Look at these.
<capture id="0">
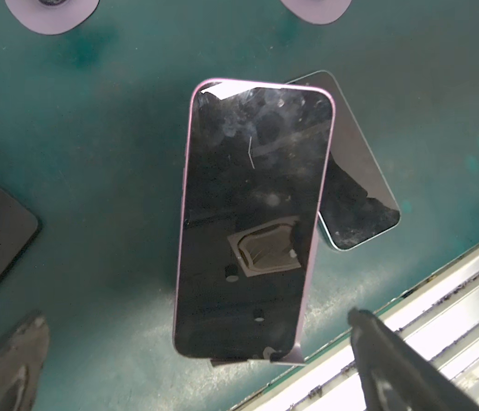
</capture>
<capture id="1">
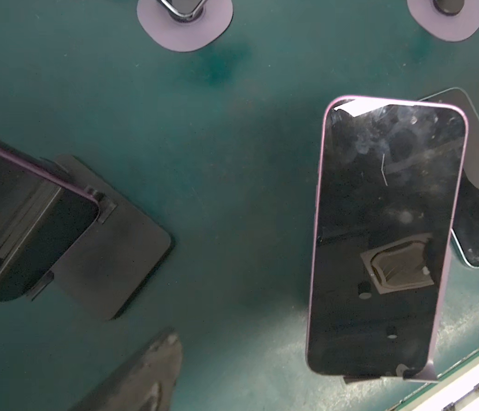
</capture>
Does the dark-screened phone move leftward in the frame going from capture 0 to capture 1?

No.

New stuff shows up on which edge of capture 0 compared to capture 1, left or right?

Right.

